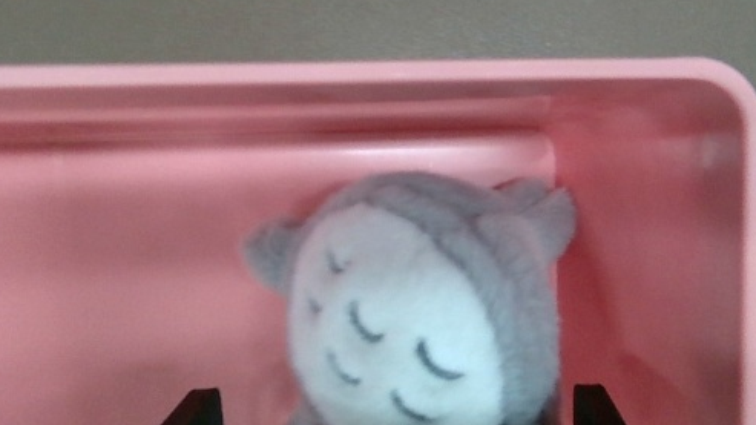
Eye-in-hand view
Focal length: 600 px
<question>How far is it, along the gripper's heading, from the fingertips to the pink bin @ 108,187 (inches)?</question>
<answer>1.5</answer>
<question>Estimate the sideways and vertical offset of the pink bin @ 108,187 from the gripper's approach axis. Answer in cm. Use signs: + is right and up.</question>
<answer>-9.8, 5.4</answer>
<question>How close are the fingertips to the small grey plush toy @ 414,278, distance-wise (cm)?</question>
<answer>4.5</answer>
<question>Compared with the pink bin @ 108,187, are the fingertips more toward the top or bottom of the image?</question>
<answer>bottom</answer>
